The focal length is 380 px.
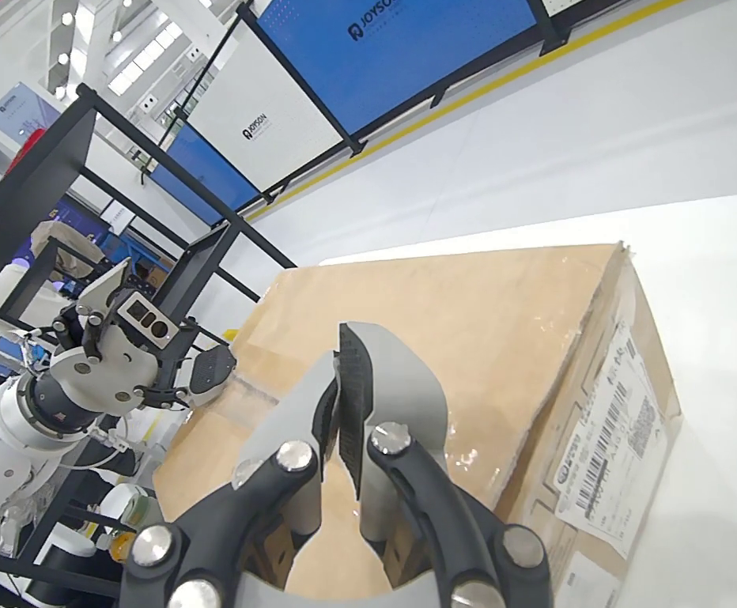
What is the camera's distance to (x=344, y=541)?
0.502ft

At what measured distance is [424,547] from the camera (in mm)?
65

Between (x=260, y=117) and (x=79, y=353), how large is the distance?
2719mm

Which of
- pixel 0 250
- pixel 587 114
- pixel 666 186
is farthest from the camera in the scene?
pixel 587 114

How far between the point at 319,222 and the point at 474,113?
1.025 metres

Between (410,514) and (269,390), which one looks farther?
(269,390)

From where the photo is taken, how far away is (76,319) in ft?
0.960

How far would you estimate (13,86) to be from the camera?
2624 mm

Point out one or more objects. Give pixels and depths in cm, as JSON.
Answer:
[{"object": "label", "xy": [611, 422], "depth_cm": 16.1}]

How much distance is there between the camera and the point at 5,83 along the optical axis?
8.514 ft

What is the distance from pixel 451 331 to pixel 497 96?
2.053 metres

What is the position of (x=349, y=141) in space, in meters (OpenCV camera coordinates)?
(-0.126, -1.038, 2.526)

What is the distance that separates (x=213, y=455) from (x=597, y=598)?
250 mm

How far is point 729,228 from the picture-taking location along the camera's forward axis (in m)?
0.283

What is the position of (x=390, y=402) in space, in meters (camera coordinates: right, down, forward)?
(0.005, 0.024, 0.090)

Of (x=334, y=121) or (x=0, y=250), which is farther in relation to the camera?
(x=334, y=121)

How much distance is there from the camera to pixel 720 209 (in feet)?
0.968

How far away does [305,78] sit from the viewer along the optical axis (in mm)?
2269
